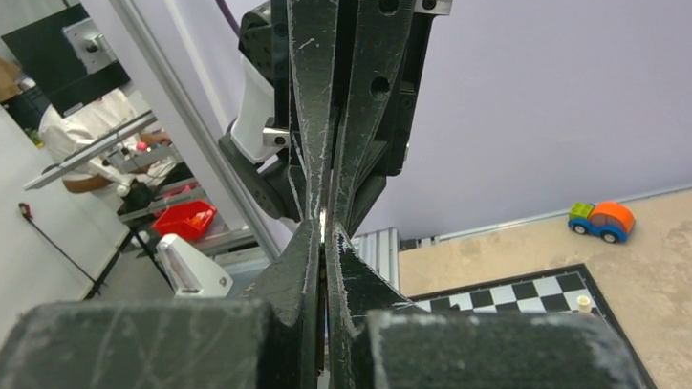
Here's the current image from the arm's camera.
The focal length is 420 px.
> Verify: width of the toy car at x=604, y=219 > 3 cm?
yes
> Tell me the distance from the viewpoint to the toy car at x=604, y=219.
72 cm
